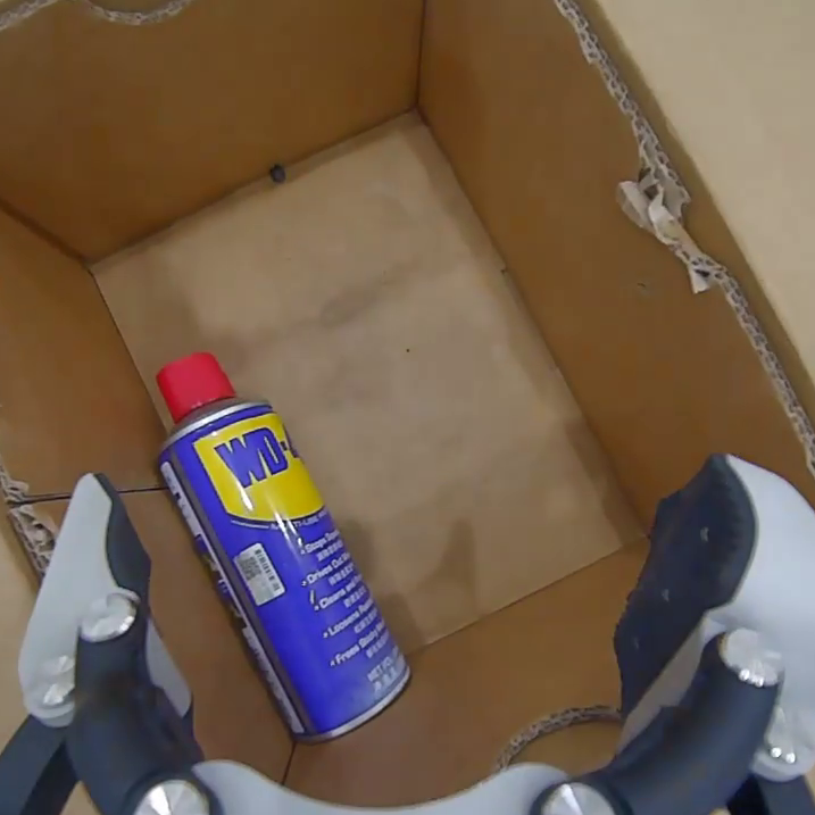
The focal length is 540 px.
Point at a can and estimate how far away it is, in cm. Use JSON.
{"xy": [276, 554], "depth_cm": 24.8}
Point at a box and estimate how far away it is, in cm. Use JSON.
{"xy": [327, 28], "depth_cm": 23.6}
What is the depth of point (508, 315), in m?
0.319
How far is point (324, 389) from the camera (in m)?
0.315
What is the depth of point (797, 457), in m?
0.170
